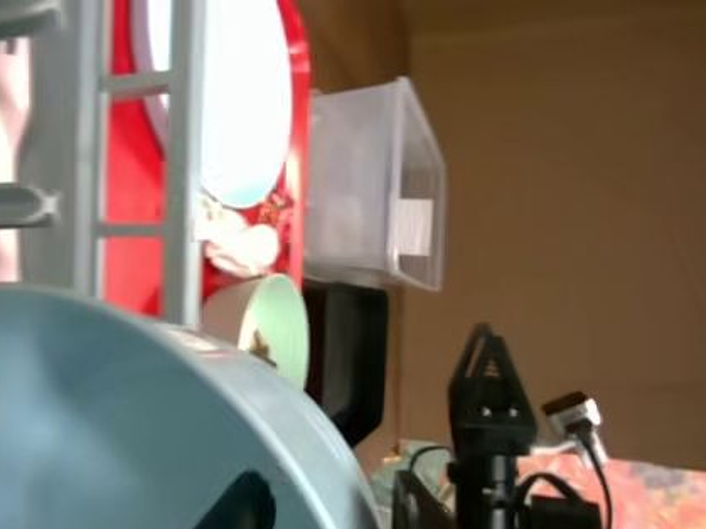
Within 0.03 metres, is the end effector aimed at the plate located at (44, 455)?
A) Yes
B) No
B) No

Robot self-check: advance 0.02 metres in gripper direction; still short of the plate located at (44, 455)?
A) Yes
B) No
A) Yes

